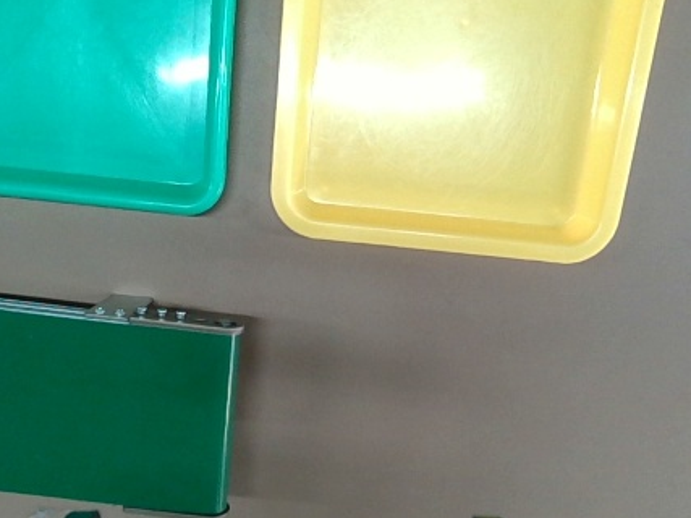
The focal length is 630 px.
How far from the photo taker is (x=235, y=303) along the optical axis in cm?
52.0

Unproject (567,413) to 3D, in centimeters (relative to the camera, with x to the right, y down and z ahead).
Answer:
(19.2, 13.5, 53.8)

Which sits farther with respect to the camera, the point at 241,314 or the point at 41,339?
the point at 241,314

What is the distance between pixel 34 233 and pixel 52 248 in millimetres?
18

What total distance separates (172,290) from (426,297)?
0.211 m

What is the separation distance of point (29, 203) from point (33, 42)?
0.403 ft

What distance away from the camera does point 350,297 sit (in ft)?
1.703

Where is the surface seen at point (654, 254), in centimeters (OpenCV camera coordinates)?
(25.1, -0.3, 51.3)

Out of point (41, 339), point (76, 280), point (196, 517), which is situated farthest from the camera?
point (76, 280)

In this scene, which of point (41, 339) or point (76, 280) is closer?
point (41, 339)

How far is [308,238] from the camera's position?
0.511 m

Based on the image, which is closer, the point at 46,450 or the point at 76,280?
the point at 46,450

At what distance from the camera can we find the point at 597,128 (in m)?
0.488

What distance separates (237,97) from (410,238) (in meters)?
0.172

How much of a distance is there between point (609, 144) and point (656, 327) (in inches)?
6.38

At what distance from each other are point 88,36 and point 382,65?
0.737 feet

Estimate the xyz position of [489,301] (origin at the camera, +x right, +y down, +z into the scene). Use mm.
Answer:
(119, 36, 520)

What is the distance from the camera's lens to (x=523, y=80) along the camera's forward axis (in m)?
0.487

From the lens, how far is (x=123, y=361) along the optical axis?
0.456m

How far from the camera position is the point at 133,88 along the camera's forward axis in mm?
489

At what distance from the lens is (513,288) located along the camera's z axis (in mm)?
518

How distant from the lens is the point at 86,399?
46.1cm

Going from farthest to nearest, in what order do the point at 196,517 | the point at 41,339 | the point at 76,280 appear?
the point at 76,280 > the point at 196,517 > the point at 41,339
